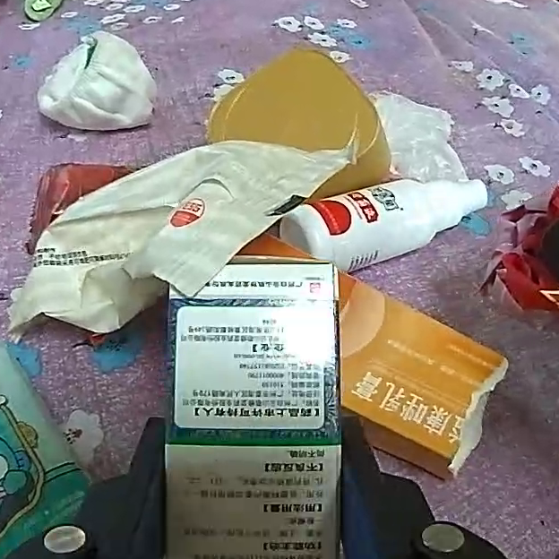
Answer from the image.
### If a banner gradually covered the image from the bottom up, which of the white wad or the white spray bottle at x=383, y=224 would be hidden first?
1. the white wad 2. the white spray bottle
2. the white spray bottle

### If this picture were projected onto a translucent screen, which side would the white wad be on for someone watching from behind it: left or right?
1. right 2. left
1. right

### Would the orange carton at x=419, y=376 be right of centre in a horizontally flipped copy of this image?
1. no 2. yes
1. no

